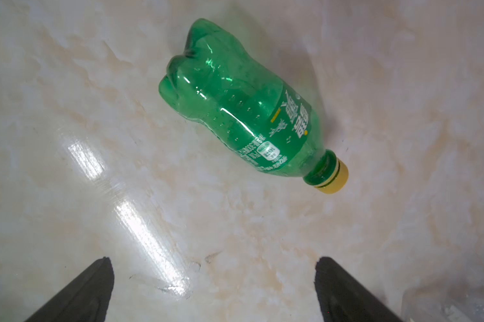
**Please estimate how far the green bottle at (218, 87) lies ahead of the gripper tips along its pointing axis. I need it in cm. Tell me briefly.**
About 7.7 centimeters along the axis.

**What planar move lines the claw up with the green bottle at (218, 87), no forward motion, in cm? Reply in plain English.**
0.6 centimeters to the right and 5.9 centimeters up to line up with the green bottle at (218, 87).

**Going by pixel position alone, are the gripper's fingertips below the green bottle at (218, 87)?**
Yes.

